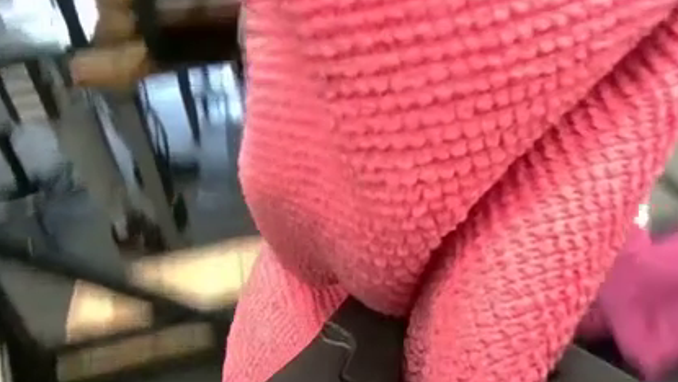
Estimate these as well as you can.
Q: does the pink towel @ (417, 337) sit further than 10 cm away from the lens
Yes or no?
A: no
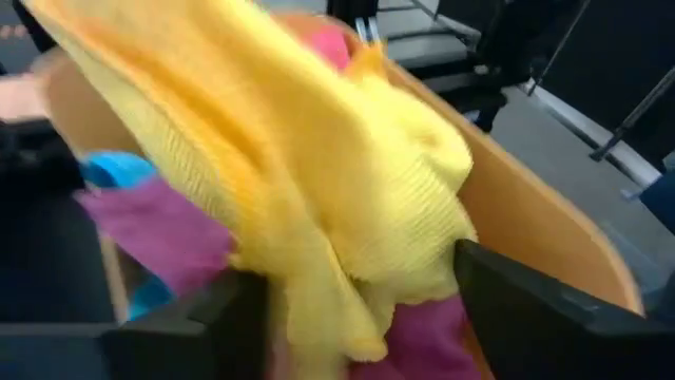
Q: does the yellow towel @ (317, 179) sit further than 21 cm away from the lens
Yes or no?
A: no
